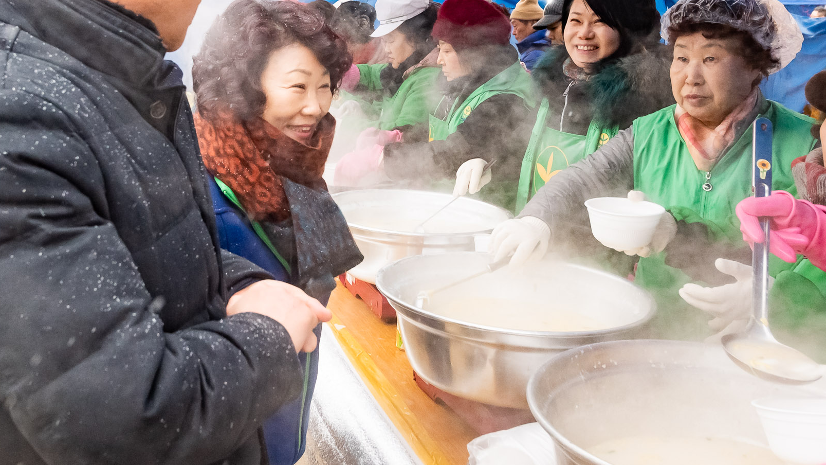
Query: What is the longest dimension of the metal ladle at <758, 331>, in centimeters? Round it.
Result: 36 centimeters
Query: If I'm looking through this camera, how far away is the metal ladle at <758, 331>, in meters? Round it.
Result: 1.30 meters
